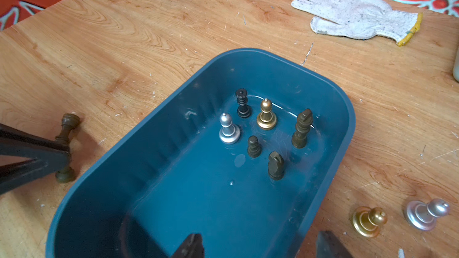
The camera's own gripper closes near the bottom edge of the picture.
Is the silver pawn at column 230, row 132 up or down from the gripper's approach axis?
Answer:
down
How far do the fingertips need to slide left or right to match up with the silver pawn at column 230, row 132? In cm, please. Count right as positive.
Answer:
-3.6
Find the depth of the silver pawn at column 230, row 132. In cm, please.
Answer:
24.0
